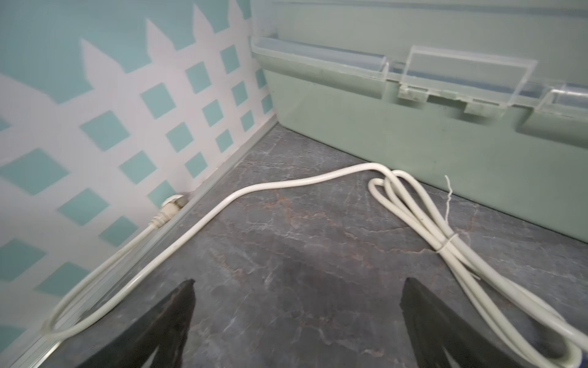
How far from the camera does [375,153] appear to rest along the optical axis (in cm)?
22.5

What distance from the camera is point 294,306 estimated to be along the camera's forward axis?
0.167 m

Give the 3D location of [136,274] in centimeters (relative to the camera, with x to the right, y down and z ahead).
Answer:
(-14.8, 8.3, 18.9)

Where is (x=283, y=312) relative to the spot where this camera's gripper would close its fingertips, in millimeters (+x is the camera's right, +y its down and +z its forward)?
(-11, 51, 70)

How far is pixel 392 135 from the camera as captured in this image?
0.640ft

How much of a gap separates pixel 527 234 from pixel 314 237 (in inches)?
7.44

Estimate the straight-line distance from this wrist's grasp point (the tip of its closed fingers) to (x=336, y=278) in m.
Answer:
0.093

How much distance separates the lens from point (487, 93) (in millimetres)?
127

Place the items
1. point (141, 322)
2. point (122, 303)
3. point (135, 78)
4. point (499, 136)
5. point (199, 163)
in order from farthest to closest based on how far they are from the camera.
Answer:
point (199, 163) > point (135, 78) > point (122, 303) > point (499, 136) > point (141, 322)

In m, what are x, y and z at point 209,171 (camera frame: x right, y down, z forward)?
(-0.142, -0.010, 0.337)

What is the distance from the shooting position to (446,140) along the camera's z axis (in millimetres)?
168

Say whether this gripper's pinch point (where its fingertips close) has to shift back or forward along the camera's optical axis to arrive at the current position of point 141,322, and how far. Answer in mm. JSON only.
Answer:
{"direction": "back", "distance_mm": 26}

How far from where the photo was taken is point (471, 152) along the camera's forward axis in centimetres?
16.4

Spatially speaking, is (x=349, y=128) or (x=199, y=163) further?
(x=199, y=163)

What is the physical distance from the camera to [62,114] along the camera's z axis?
18.1 cm

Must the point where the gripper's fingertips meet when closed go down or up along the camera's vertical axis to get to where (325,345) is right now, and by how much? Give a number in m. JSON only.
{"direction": "down", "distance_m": 0.064}

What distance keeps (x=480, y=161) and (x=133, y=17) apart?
336 mm

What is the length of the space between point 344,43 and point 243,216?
0.596 feet

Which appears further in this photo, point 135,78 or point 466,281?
point 135,78

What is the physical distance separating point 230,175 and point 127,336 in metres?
0.213

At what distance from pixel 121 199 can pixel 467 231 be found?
1.212 ft

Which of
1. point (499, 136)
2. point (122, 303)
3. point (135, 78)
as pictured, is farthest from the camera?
point (135, 78)

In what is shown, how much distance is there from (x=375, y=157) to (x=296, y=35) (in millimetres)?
139

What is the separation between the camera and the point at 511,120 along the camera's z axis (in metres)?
0.131

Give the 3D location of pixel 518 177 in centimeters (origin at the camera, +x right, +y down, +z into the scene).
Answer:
(17.1, -0.1, 15.7)

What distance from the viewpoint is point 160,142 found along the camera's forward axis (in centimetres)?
26.0

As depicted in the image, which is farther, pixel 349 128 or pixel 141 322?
pixel 349 128
